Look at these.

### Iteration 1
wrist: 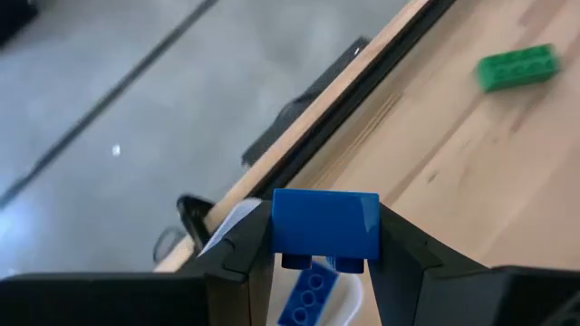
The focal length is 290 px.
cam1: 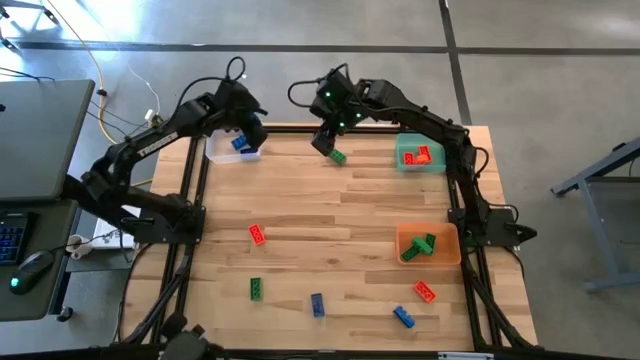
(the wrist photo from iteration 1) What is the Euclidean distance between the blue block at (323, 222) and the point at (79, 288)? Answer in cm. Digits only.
6.1

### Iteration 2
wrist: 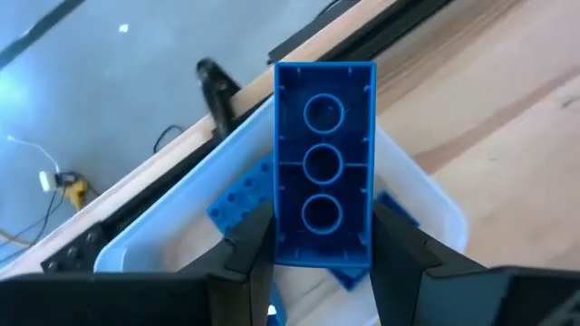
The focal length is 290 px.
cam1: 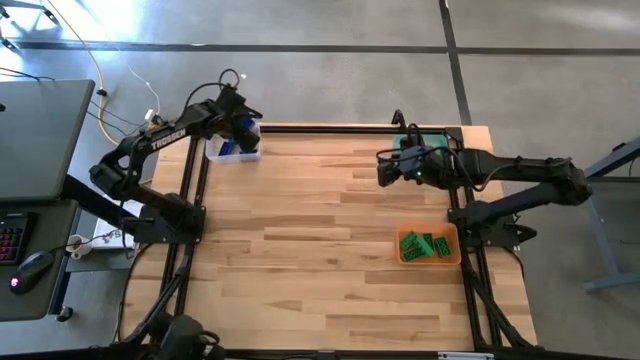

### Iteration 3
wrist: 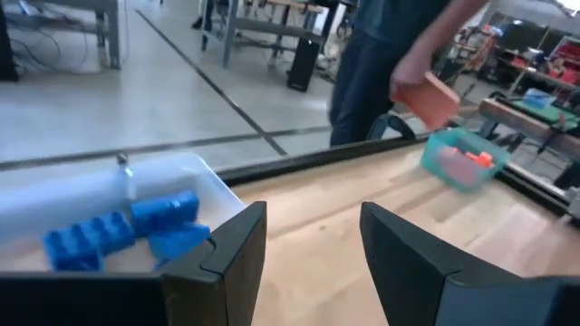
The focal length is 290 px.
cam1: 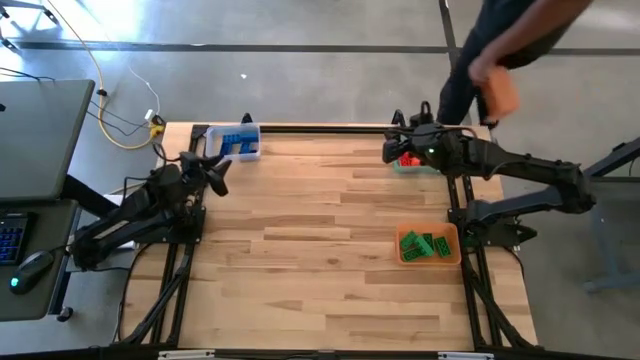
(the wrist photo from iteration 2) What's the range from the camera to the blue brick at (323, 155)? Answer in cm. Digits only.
9.6
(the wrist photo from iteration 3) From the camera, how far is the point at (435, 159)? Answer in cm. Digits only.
60.9
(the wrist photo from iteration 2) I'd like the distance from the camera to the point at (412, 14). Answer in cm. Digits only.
21.3
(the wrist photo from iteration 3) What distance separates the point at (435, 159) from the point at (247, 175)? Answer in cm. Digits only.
41.4
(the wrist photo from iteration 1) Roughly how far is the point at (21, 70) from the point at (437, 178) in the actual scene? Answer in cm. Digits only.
249.4
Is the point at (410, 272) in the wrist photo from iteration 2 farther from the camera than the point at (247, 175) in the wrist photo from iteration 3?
no
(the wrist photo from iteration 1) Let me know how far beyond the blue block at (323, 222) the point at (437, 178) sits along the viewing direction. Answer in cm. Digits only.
20.7
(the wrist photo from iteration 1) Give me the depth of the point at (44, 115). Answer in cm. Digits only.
169.1
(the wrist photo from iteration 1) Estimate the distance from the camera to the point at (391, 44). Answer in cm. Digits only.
33.2
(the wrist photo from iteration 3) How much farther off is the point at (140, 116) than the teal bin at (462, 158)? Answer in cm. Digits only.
160.9
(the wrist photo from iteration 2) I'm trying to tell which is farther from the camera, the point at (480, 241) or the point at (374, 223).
point at (480, 241)
